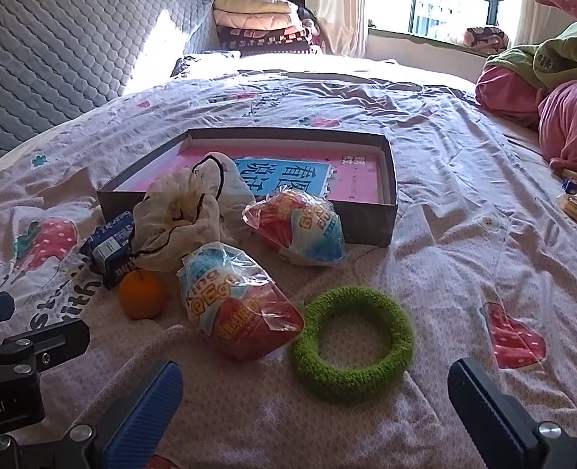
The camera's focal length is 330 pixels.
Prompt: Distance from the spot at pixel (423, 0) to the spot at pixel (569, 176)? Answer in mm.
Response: 3377 mm.

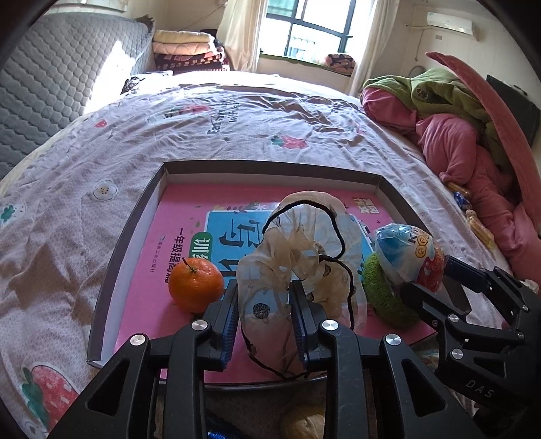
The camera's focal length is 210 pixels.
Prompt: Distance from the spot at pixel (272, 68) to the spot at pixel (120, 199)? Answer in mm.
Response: 2692 mm.

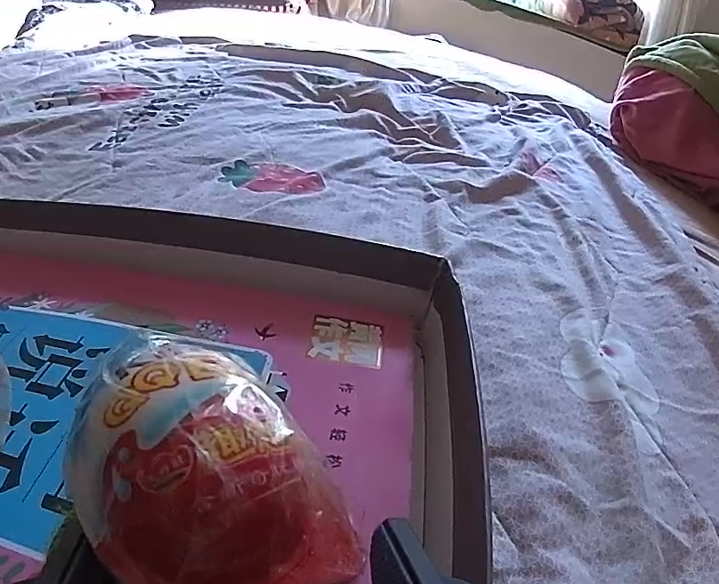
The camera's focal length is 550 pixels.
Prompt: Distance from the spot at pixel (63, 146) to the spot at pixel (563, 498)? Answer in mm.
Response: 424 mm.

